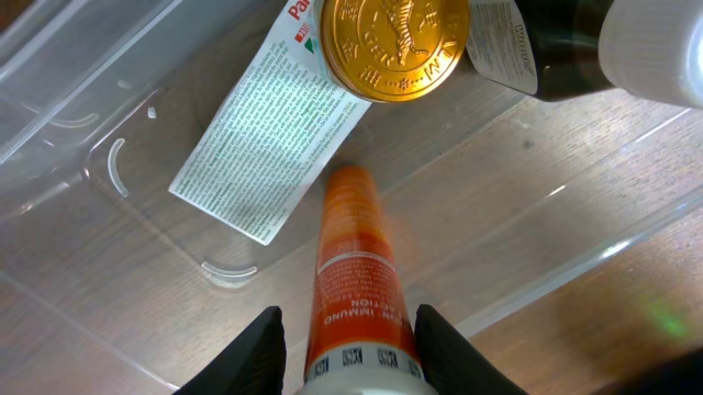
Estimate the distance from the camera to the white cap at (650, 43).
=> 7.2 centimeters
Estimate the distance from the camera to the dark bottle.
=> 9.9 centimeters
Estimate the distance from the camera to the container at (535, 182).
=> 20.8 centimeters
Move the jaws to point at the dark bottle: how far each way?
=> right by 6.0 centimeters, then up by 6.6 centimeters
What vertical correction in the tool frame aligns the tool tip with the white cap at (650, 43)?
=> up by 6.9 centimeters
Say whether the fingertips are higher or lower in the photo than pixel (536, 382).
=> higher
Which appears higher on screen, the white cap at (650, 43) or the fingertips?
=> the white cap at (650, 43)
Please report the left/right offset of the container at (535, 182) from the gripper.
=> right by 10.8 centimeters
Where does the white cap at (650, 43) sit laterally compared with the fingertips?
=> right by 6.2 centimeters
